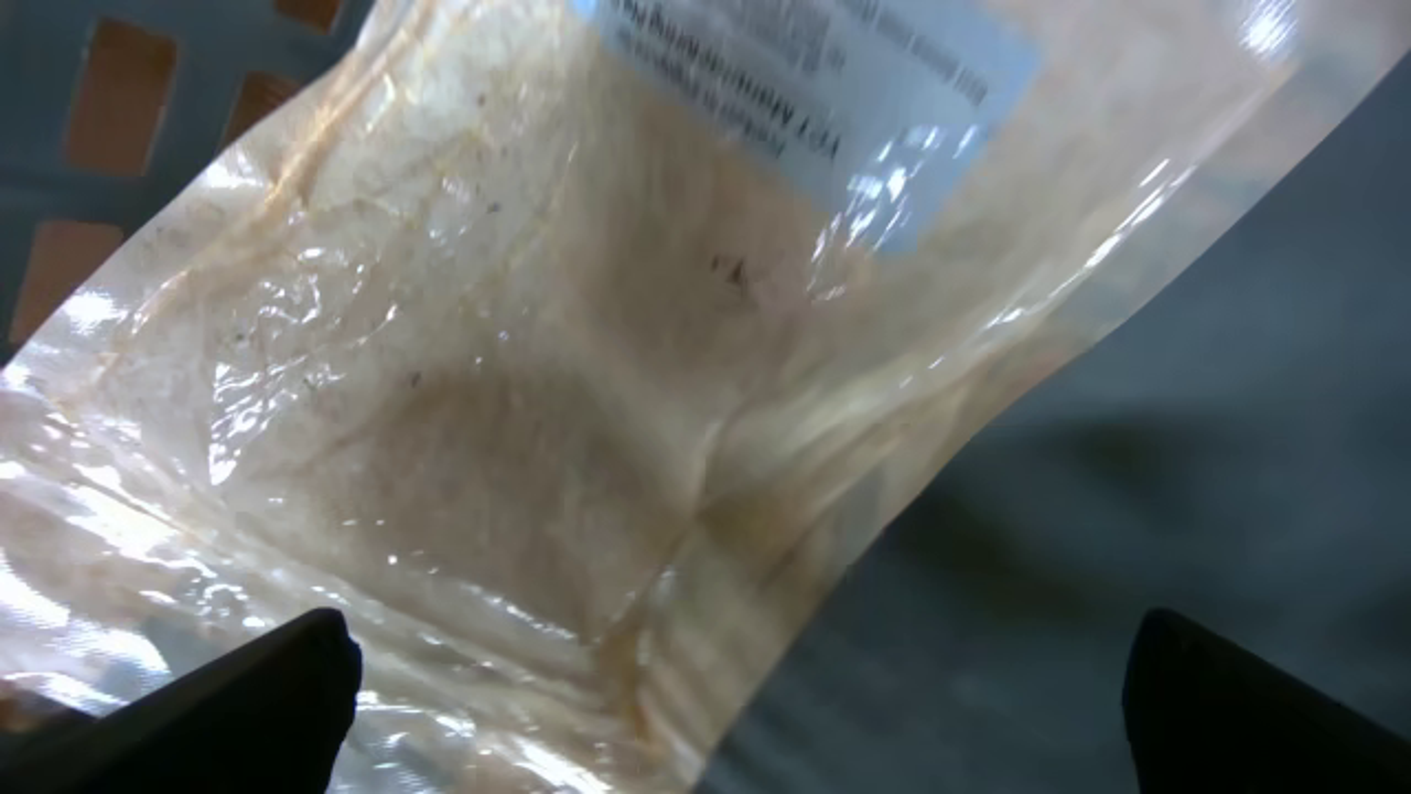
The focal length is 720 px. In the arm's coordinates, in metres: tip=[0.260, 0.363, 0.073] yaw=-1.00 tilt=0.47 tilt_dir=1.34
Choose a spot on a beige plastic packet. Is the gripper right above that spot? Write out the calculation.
Beige plastic packet: pixel (521, 373)
Going straight down, the gripper lands at: (778, 554)
Error right in the picture ≈ -0.046 m
Error up in the picture ≈ 0.033 m
Picture right, in the arm's axes = (cos(yaw), sin(yaw)) = (cos(-1.00), sin(-1.00)) = (0.540, -0.841)
Picture up, in the arm's axes = (-sin(yaw), cos(yaw)) = (0.841, 0.540)
Move = error right * picture right + error up * picture up = -0.046 * (0.540, -0.841) + 0.033 * (0.841, 0.540) = (0.003, 0.057) m
New position = tip + move = (0.260, 0.363) + (0.003, 0.057) = (0.263, 0.420) m
Distance to move = sqrt(0.003^2 + 0.057^2) = 0.057 m
Lined up (within 0.02 m)? 0.057 >= 0.02, so no
